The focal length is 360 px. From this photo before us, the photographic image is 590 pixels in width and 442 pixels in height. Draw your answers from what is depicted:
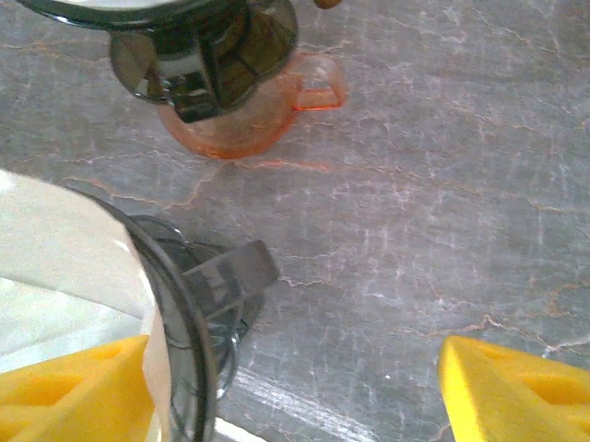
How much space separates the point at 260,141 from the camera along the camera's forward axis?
0.254 m

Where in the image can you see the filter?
[64,258]

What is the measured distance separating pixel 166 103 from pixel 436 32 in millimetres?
210

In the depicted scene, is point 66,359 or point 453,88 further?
point 453,88

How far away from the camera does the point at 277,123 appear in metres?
0.253

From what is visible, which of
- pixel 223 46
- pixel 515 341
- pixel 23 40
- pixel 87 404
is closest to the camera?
pixel 87 404

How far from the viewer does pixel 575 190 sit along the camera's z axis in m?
0.259

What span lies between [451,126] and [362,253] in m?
0.114

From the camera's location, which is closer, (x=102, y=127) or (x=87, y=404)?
(x=87, y=404)

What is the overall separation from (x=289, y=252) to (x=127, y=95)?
16.9cm

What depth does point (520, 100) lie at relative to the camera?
0.264 m

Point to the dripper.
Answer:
(198, 313)

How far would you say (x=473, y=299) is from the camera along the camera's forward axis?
0.254 meters

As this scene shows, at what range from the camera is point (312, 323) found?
0.254m

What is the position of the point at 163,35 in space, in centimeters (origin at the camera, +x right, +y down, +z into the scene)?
(-4.0, -5.4, 10.5)

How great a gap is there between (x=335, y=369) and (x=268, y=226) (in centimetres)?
11.0

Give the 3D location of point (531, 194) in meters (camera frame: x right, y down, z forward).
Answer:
(0.168, -0.017, 0.259)

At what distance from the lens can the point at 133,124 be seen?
0.266 metres

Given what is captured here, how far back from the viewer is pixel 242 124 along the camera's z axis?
24.3cm
